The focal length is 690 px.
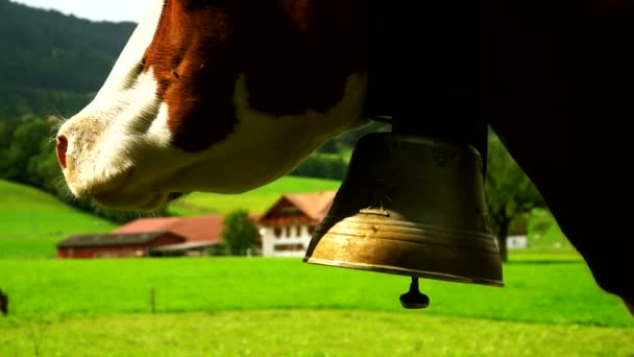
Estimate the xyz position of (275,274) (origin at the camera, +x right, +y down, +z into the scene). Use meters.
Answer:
(-2.01, 4.66, 33.56)

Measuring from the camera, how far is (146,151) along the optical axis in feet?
3.38

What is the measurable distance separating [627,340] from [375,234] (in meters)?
11.7

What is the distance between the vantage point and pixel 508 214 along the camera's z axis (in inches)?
1827

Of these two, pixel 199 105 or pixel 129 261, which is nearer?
pixel 199 105

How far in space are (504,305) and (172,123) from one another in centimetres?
1879

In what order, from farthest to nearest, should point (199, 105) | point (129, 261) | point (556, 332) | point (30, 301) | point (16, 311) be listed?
point (129, 261) → point (30, 301) → point (16, 311) → point (556, 332) → point (199, 105)

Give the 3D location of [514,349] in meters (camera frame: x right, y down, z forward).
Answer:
(3.08, 2.66, 10.72)

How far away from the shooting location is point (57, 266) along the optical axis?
43062mm

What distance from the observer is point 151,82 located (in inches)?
40.8

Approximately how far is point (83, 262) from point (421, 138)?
171ft

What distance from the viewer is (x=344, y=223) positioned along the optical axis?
110 centimetres

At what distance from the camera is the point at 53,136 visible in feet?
4.27

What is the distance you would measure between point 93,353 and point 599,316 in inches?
466

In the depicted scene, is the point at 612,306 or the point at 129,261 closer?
the point at 612,306

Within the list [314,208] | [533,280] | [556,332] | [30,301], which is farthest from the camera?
[314,208]

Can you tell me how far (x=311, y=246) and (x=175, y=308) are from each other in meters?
18.5

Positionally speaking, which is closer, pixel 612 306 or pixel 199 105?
pixel 199 105

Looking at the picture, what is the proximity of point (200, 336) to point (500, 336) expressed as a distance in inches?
215

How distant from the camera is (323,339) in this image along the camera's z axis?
11.7 metres

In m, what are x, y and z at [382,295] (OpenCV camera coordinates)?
(2.01, 3.62, 21.20)

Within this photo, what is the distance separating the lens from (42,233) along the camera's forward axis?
77938 millimetres

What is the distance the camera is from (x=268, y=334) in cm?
1258
